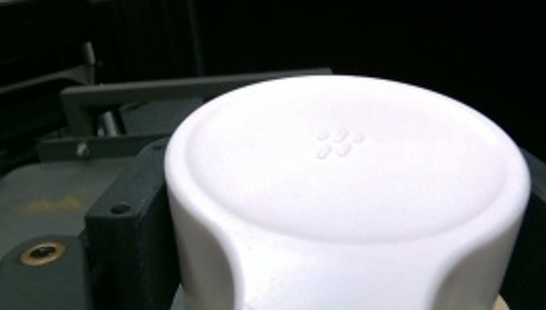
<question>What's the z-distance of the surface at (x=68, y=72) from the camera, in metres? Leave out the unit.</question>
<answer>2.024</answer>
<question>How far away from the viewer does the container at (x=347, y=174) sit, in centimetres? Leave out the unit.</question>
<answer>7.8</answer>
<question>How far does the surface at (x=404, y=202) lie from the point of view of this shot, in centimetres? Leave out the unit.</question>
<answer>7.1</answer>
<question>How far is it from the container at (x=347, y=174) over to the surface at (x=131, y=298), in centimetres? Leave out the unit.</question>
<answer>4.2</answer>
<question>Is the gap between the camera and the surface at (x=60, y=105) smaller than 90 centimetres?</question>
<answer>No.</answer>
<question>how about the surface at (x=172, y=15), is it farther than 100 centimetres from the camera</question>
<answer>Yes.</answer>
